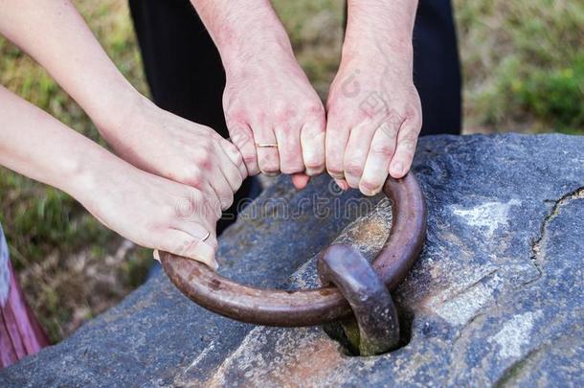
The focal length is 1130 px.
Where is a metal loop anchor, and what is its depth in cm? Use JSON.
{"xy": [317, 298], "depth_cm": 98.4}
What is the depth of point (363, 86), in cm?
114.7
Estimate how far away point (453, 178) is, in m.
1.174
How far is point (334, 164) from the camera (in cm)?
113.0
